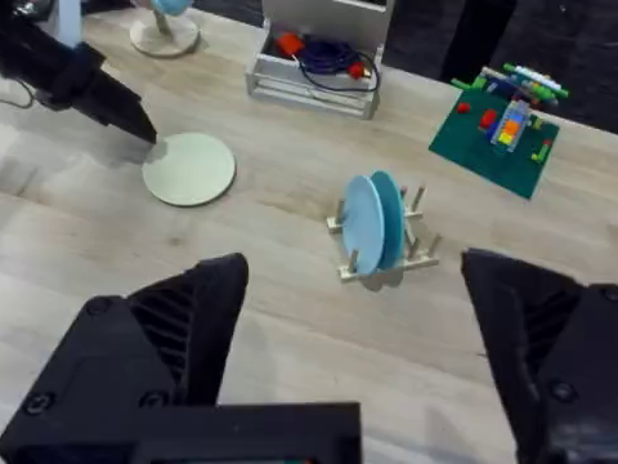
Question: what depth is the dish rack at column 421, row 263 at
(Unit: cm) Answer in JSON.
Answer: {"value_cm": 56.8}

Question: How much more depth does the spot at pixel column 325, row 27 have than the spot at pixel column 401, row 294 in cm? Answer in JSON.
Answer: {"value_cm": 12.7}

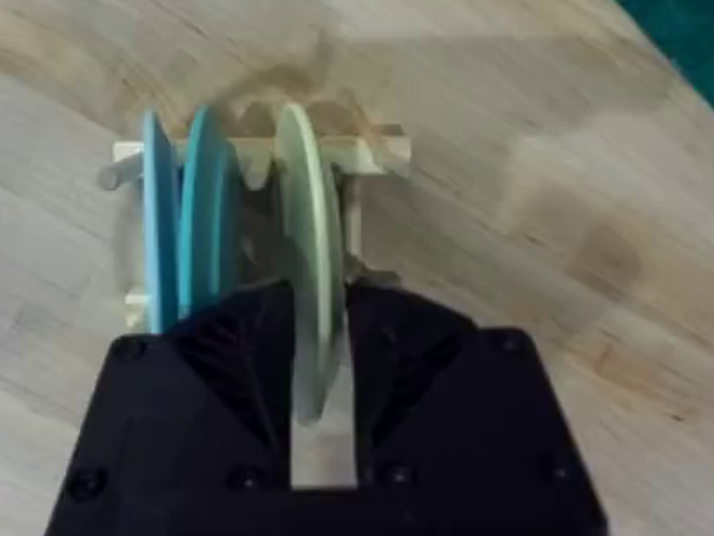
Question: what depth is the spot at pixel column 570, row 164 at
(Unit: cm) Answer in JSON.
Answer: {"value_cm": 30.2}

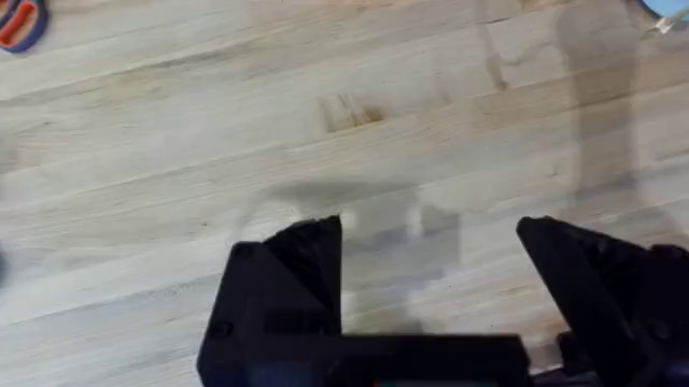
Question: what depth is the spot at pixel column 31, row 274 at
(Unit: cm) Answer in JSON.
Answer: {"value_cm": 48.7}

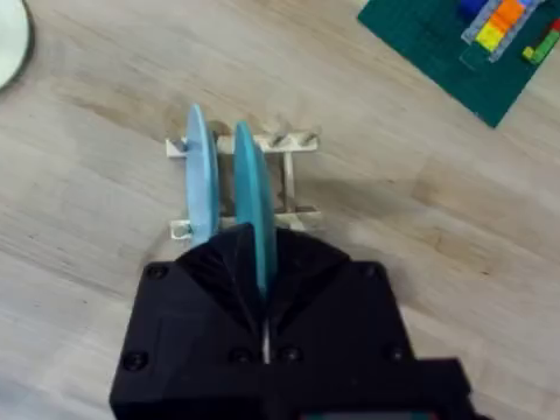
Question: what depth is the spot at pixel column 256, row 50 at
(Unit: cm) Answer in JSON.
Answer: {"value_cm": 36.7}

